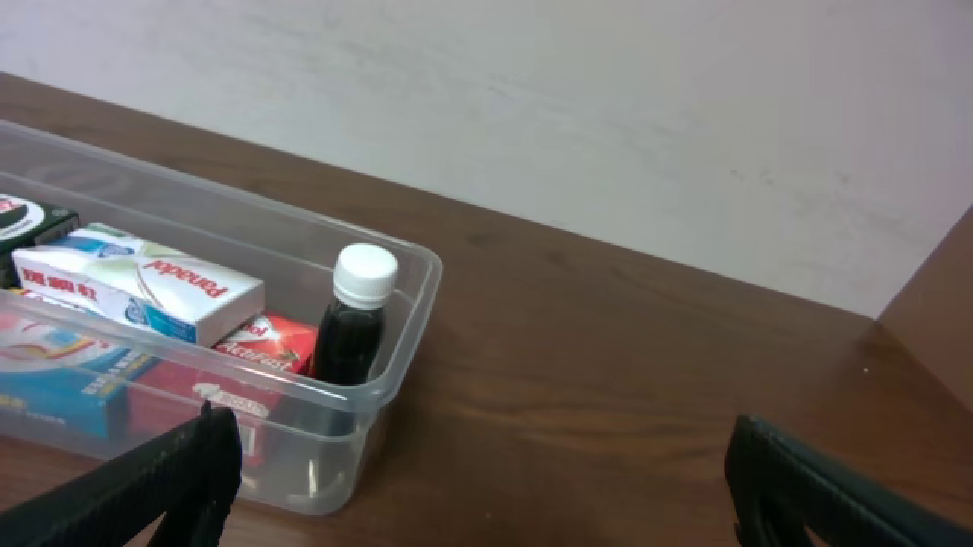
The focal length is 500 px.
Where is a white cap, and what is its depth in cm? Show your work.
Position in the image: (367, 268)
Endpoints: (358, 307), (371, 245)
Size in the image = sqrt((371 - 358)^2 + (307 - 245)^2) = 63 px
Physical size ≈ 3.1 cm
Distance from the camera = focal length * physical size / size in the image = 500 * 3.1 / 63 = 24.6 cm
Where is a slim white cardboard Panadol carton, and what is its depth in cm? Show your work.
Position in the image: (163, 290)
Endpoints: (33, 246), (245, 319)
Size in the image = sqrt((245 - 33)^2 + (319 - 246)^2) = 224 px
Physical size ≈ 12.0 cm
Distance from the camera = focal length * physical size / size in the image = 500 * 12.0 / 224 = 26.8 cm
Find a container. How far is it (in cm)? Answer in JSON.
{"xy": [231, 227], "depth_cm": 29.9}
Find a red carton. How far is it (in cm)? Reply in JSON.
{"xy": [271, 341], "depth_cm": 28.0}
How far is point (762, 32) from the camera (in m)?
0.50
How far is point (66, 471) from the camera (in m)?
0.23
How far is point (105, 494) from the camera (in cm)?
6.6
